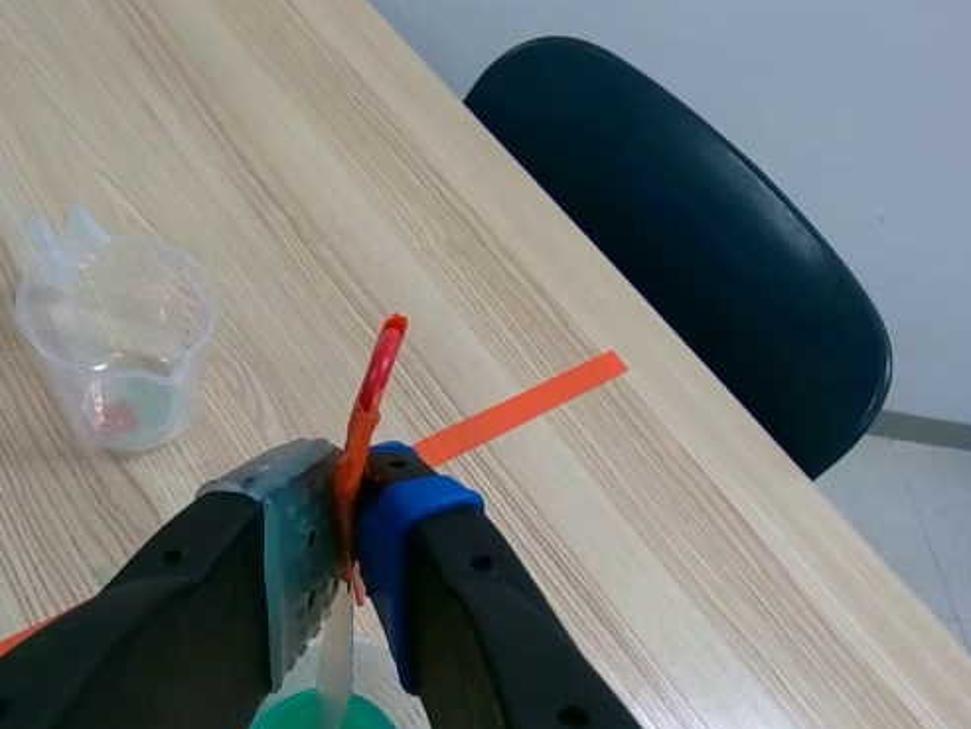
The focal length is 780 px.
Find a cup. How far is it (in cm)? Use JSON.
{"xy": [115, 313], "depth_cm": 47.3}
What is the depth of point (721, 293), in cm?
59.4
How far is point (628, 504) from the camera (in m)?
0.496
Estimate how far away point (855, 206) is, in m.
1.121
